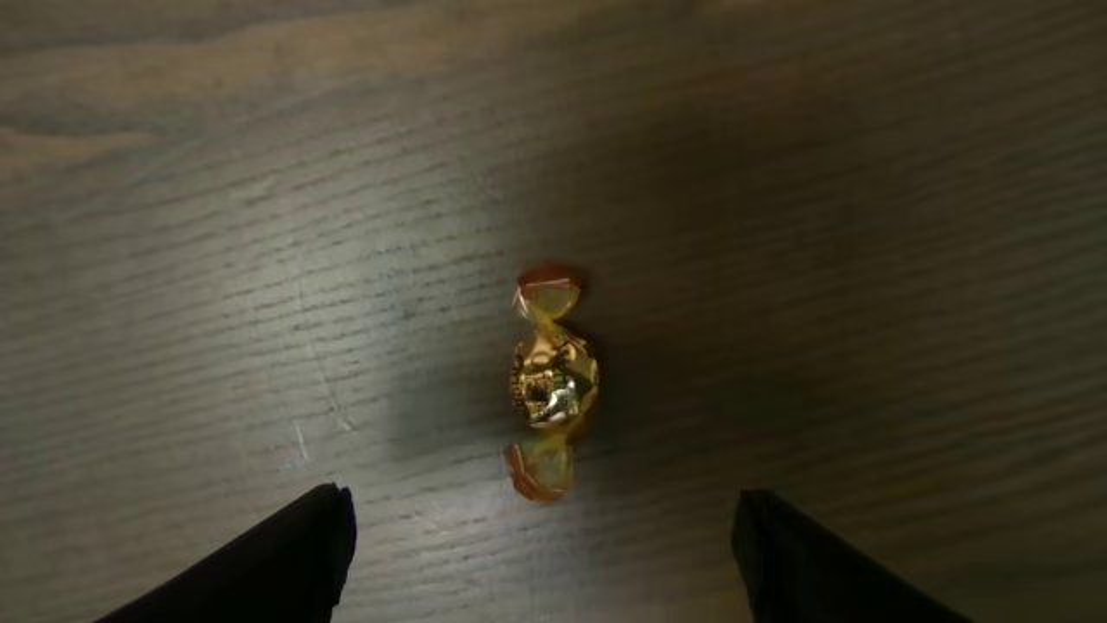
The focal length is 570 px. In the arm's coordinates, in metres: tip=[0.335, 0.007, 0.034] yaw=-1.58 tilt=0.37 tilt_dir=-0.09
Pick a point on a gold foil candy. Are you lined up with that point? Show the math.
Gold foil candy: pixel (554, 381)
Spot straight below the gripper: (549, 426)
Offset right in the picture ≈ 0.002 m
Offset up in the picture ≈ 0.011 m
Picture right, in the arm's axes = (cos(yaw), sin(yaw)) = (cos(-1.58), sin(-1.58)) = (-0.009, -1.000)
Picture up, in the arm's axes = (-sin(yaw), cos(yaw)) = (1.000, -0.009)
Move = offset right × picture right + offset up × picture up = 0.002 × (-0.009, -1.000) + 0.011 × (1.000, -0.009) = (0.011, -0.002) m
Target = tip + move = (0.335, 0.007) + (0.011, -0.002) = (0.346, 0.005) m
Distance to move = √(0.011² + (-0.002)²) = 0.011 m
Lined up (within 0.02 m)? 0.011 < 0.02, so yes
